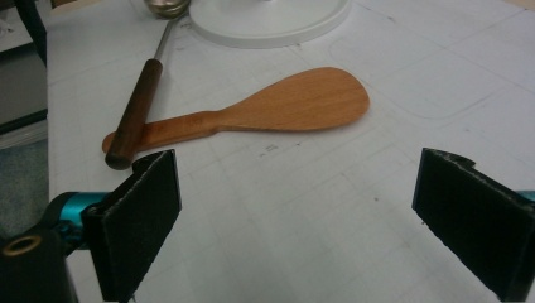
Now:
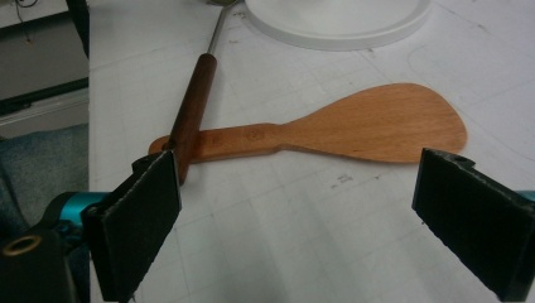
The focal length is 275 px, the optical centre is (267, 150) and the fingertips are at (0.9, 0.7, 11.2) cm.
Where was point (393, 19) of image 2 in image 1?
[316, 17]
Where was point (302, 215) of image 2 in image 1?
[234, 180]
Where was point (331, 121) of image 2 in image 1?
[260, 104]
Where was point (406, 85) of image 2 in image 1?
[325, 68]
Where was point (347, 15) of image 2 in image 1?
[279, 17]
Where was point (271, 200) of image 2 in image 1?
[209, 171]
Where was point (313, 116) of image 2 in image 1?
[245, 101]
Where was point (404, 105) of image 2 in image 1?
[321, 85]
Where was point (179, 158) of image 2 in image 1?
[125, 144]
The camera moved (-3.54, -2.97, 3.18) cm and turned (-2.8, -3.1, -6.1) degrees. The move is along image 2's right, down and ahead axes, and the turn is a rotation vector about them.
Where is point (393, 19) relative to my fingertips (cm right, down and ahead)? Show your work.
In image 1: (316, 17)
Lens distortion: small
Corrected for the turn = (316, 17) rotated by (2.8, 3.1, 6.1) degrees = (348, 5)
Disparity in x = 348 - 393 = -45 px
Pixels from centre = 348 - 267 = 81 px
Depth = (focal length * move right - pixels from centre * move ahead) / disparity = (275 * (-3.54) - 81 * 3.18) / (-45) = (-973.5 - 257.58) / (-45) = -1231.08 / (-45) = 27.4 cm
Right of the camera = (x - centre x) * depth / focal length = (393 - 267) * 27.4 / 275 = 12.6 cm
Down from the camera = (y - centre y) * depth / focal length = (19 - 150) * 27.4 / 275 = -13.1 cm
Offset = (right, down, depth) - fingertips = (12.6, -13.1, 27.4) - (0.9, 0.7, 11.2) = (11.7, -13.8, 16.2) cm
Would closing now pinch that exact spot? no
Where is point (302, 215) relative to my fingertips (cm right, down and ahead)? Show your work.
In image 1: (234, 180)
Lens distortion: small
Corrected for the turn = (234, 180) rotated by (2.8, 3.1, 6.1) degrees = (247, 164)
Disparity in x = 247 - 302 = -55 px
Pixels from centre = 247 - 267 = -20 px
Depth = (focal length * move right - pixels from centre * move ahead) / disparity = (275 * (-3.54) - (-20) * 3.18) / (-55) = (-973.5 - (-63.6)) / (-55) = -909.9 / (-55) = 16.5 cm
Right of the camera = (x - centre x) * depth / focal length = (302 - 267) * 16.5 / 275 = 2.1 cm
Down from the camera = (y - centre y) * depth / focal length = (215 - 150) * 16.5 / 275 = 3.9 cm
Offset = (right, down, depth) - fingertips = (2.1, 3.9, 16.5) - (0.9, 0.7, 11.2) = (1.2, 3.2, 5.3) cm
Would closing now pinch that exact spot? no
